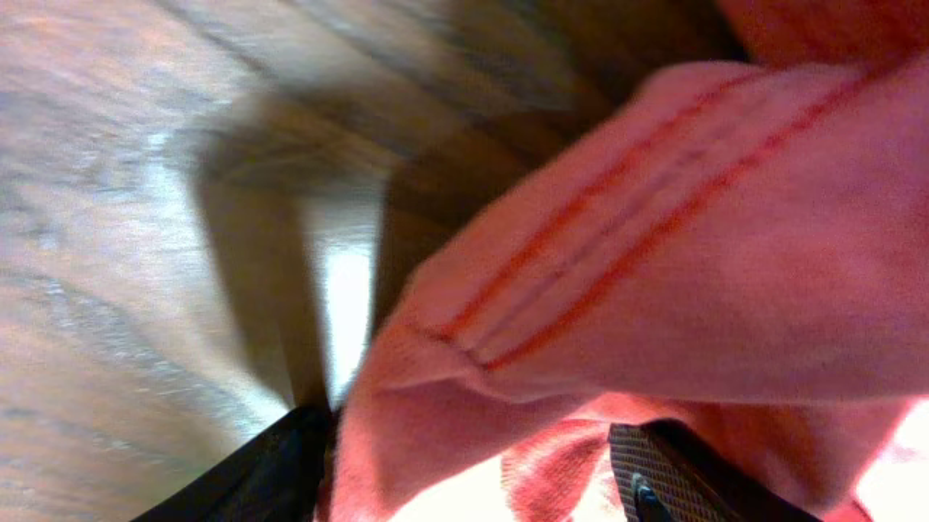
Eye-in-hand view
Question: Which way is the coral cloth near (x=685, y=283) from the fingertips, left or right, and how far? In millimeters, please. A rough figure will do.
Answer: Right 29 mm.

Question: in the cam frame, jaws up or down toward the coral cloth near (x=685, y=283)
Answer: Up.

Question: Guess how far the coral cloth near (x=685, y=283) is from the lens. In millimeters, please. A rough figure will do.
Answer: Approx. 61 mm.

